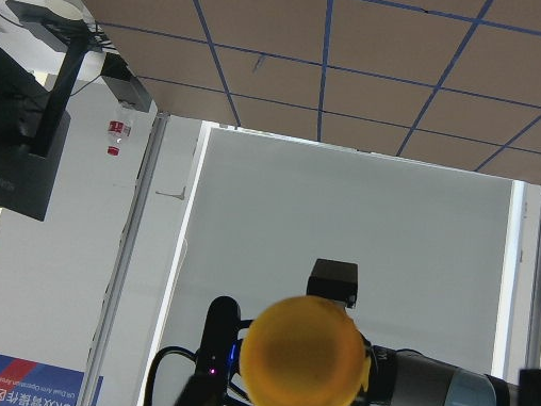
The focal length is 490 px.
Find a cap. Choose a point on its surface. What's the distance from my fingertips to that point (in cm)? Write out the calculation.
Where the fingertips would meet: pixel (365, 386), depth ~ 16.0 cm
Cap: pixel (302, 353), depth ~ 15.8 cm
Ahead = object depth - fingertip depth = 15.8 - 16.0 = -0.2 cm
Right of the fingertips ~ -2.0 cm
Down from the fingertips ~ -1.1 cm
Total distance = sqrt(ahead**2 + right**2 + down**2) = sqrt((-0.2)**2 + (-2.0)**2 + (-1.1)**2) = 2.3 cm
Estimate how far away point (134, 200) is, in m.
1.357
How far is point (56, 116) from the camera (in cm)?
117.8
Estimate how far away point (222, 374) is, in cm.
34.7
